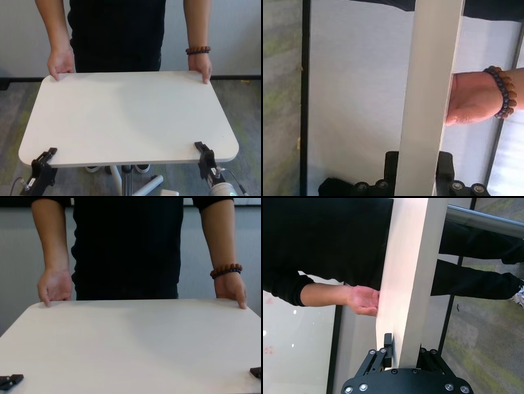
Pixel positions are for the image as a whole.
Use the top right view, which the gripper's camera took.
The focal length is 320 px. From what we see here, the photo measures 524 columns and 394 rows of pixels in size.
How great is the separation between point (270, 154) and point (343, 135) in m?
0.368

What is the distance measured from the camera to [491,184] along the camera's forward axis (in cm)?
151.1

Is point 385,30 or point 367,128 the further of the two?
point 367,128

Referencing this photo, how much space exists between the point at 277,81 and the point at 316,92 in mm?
252

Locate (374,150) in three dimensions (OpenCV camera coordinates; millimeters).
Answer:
(-96, 266, 1643)

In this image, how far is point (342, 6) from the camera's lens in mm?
1430

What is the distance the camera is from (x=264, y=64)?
50.87 inches

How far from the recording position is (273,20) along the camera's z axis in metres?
1.285

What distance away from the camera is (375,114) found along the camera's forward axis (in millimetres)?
1572

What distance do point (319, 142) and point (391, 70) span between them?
1.958 ft

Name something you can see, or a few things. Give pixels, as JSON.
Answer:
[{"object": "board", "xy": [439, 2]}]

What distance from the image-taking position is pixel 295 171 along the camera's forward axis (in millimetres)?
1751

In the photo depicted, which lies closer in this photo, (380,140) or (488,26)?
(488,26)

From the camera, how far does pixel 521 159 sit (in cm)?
142.3

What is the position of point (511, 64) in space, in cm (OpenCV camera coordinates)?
(50.4, -14.5, 132.5)

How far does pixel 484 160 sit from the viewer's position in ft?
4.935

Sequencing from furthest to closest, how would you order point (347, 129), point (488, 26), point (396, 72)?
1. point (347, 129)
2. point (396, 72)
3. point (488, 26)

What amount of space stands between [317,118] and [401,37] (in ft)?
2.101
